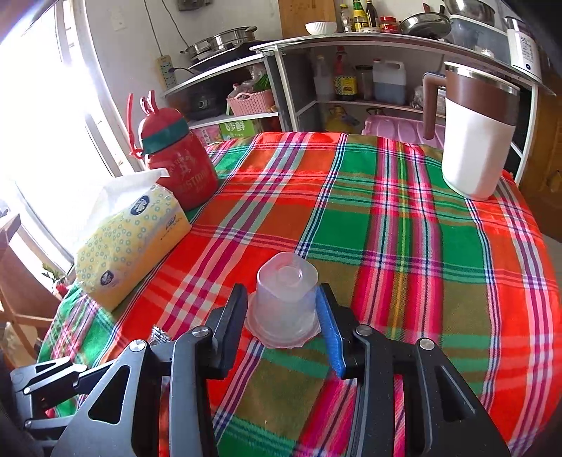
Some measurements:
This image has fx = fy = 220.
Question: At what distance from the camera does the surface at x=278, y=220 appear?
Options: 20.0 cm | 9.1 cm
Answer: 20.0 cm

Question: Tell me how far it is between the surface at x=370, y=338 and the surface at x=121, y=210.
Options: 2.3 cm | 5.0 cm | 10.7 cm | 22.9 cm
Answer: 22.9 cm

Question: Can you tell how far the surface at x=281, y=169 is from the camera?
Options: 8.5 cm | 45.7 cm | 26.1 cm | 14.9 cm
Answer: 26.1 cm

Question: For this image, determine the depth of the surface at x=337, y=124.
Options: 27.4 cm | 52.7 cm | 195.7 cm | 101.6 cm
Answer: 101.6 cm

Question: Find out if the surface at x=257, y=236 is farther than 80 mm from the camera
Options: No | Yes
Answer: Yes

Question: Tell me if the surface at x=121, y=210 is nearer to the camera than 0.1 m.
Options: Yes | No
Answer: No

